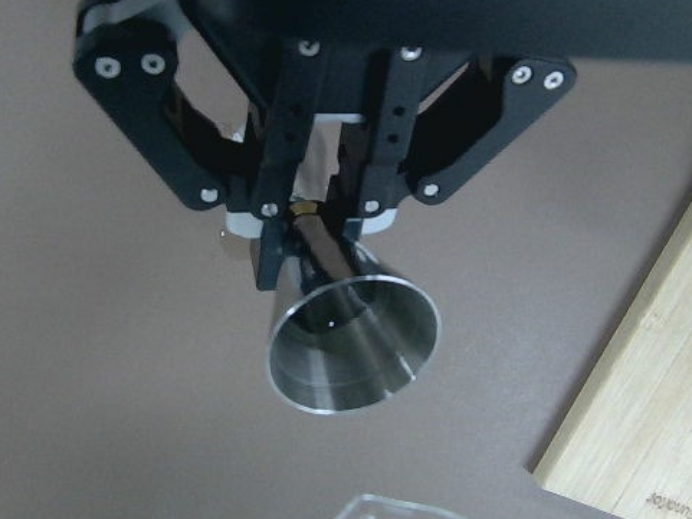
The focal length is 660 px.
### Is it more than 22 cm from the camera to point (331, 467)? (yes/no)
yes

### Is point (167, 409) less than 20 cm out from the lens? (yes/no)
no

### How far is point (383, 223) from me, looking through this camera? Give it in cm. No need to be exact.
Roughly 21 cm.

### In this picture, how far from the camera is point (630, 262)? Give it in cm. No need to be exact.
46 cm.

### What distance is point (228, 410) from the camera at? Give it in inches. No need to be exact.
Approximately 18 in.

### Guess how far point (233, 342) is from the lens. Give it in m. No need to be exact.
Its depth is about 0.44 m.

